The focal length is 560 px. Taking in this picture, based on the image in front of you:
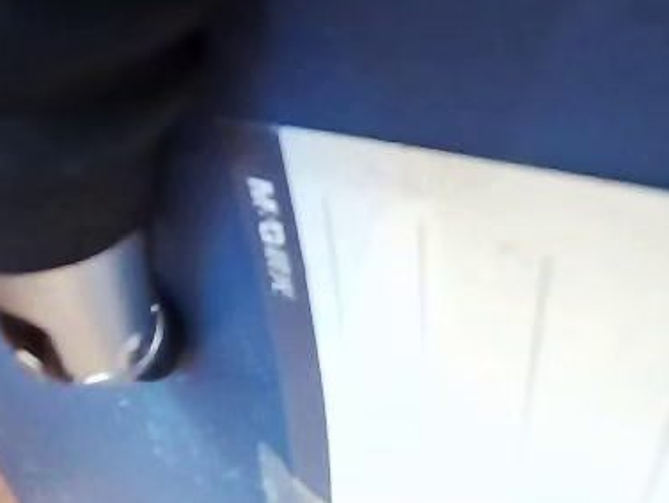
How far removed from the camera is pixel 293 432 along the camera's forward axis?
0.099 m

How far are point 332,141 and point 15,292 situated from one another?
50 mm

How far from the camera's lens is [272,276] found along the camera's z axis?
0.081 metres

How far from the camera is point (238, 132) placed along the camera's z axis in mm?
71

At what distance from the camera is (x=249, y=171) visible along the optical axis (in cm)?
7.3

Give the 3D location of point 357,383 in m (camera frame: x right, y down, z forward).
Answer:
(0.003, 0.019, 0.084)

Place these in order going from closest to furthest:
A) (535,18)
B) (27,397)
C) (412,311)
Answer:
(535,18) < (412,311) < (27,397)

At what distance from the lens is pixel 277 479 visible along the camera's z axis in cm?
11.2

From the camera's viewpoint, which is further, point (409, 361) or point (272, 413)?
point (272, 413)

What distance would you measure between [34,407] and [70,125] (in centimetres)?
13.7

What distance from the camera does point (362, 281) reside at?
7.3cm

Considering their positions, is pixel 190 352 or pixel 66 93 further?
pixel 190 352

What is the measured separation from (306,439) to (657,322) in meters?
0.061

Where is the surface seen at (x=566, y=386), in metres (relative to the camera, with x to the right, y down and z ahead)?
(0.026, 0.015, 0.066)

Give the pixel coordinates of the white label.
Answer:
(536, 388)

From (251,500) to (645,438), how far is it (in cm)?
8.5

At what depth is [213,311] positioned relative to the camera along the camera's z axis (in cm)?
9.3

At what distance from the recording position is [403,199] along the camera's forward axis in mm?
64
